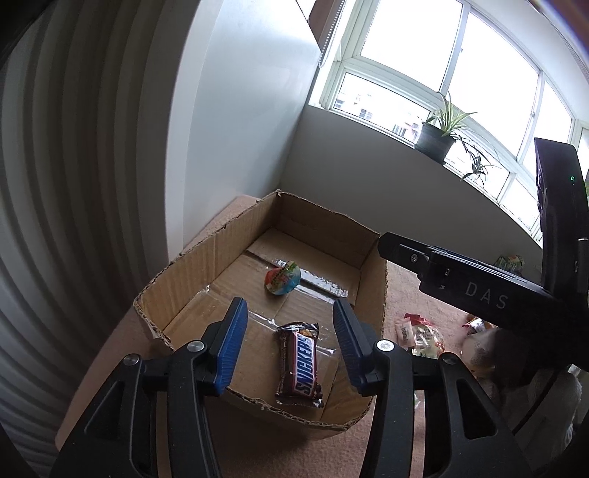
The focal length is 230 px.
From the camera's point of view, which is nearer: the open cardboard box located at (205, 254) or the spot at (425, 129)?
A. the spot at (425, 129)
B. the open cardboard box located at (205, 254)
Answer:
B
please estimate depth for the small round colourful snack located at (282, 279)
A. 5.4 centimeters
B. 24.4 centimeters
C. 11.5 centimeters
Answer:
B
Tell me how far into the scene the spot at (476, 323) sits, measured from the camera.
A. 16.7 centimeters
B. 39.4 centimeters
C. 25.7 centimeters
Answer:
C
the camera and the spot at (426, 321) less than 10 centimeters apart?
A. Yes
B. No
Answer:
B
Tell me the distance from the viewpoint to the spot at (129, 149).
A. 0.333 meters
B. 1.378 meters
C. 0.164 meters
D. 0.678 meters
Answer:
C
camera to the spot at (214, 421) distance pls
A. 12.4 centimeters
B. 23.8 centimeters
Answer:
A
